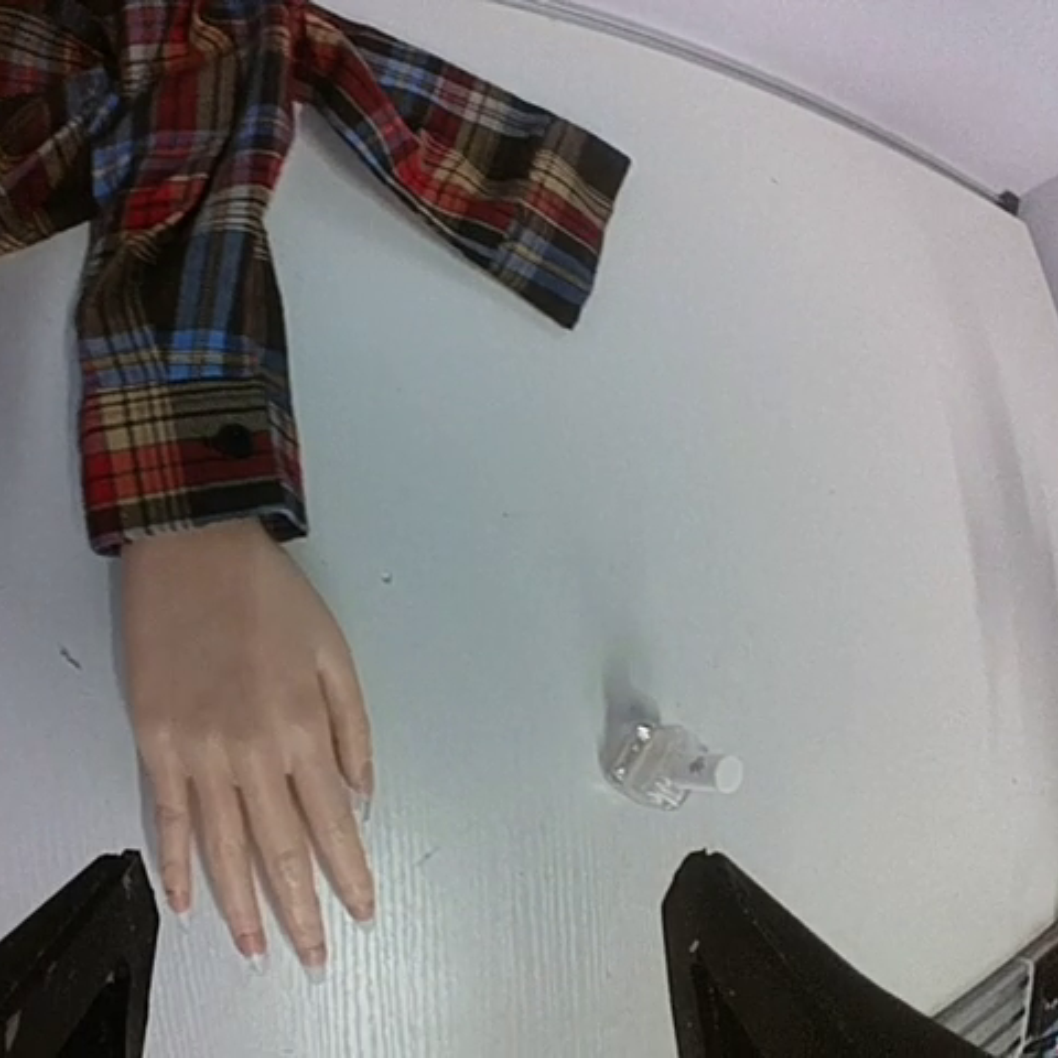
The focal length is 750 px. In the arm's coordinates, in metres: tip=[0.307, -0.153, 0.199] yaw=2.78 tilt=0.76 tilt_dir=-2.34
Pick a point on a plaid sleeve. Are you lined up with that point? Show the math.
Plaid sleeve: pixel (505, 177)
Spot straight below the gripper: (258, 773)
Gap right in the picture: about 0.113 m
Gap up in the picture: about 0.283 m
Picture right, in the arm's axes = (cos(yaw), sin(yaw)) = (cos(2.78), sin(2.78)) = (-0.935, 0.354)
Picture up, in the arm's axes = (-sin(yaw), cos(yaw)) = (-0.354, -0.935)
Move = gap right * picture right + gap up * picture up = 0.113 * (-0.935, 0.354) + 0.283 * (-0.354, -0.935) = (-0.206, -0.225) m
Goal = tip + move = (0.307, -0.153) + (-0.206, -0.225) = (0.101, -0.378) m
Length of the move = sqrt((-0.206)^2 + (-0.225)^2) = 0.305 m
Lined up (within 0.02 m)? 0.305 >= 0.02, so no
